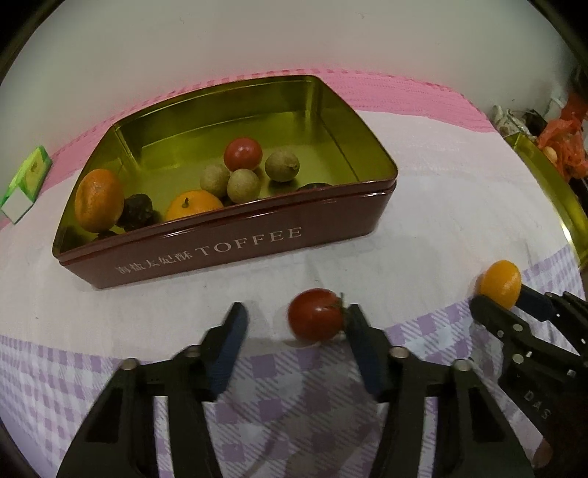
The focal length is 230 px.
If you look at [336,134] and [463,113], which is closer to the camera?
[336,134]

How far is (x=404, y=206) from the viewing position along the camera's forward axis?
16.3 cm

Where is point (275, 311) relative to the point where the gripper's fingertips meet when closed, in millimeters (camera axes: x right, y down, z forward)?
(-10, 1, -6)

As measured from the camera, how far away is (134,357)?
10.5cm

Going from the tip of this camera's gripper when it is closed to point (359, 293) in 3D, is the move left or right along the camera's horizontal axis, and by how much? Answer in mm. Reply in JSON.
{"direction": "right", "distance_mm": 39}

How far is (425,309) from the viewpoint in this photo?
0.124m

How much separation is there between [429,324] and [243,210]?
0.128 metres

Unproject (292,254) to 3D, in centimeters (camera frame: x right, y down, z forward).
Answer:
(-0.1, 0.4, 14.2)

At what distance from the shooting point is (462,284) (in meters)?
0.131

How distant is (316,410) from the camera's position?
0.098m

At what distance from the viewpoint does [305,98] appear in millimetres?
210

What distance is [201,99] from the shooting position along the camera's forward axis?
0.184 meters

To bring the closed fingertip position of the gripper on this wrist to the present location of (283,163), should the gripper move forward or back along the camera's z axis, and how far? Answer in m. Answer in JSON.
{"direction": "forward", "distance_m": 0.022}

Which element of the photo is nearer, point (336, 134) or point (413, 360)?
point (413, 360)

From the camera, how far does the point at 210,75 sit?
282 millimetres

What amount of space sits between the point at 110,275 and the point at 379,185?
0.577 feet

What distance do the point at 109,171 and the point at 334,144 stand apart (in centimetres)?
19.0

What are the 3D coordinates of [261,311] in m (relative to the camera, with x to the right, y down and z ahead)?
(-0.019, 0.036, 0.125)

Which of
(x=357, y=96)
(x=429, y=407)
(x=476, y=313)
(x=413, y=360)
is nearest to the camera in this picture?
(x=413, y=360)

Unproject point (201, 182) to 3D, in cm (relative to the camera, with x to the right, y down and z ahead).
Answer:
(-6.7, -4.7, 14.7)

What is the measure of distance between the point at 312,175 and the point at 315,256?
7.2cm

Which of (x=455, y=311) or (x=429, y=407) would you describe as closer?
(x=429, y=407)

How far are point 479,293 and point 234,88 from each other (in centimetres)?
28.6

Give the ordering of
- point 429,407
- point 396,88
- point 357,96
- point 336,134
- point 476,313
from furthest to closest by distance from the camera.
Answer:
1. point 396,88
2. point 357,96
3. point 336,134
4. point 476,313
5. point 429,407

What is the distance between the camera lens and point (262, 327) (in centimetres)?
12.0

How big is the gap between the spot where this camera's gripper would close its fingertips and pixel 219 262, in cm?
5.3
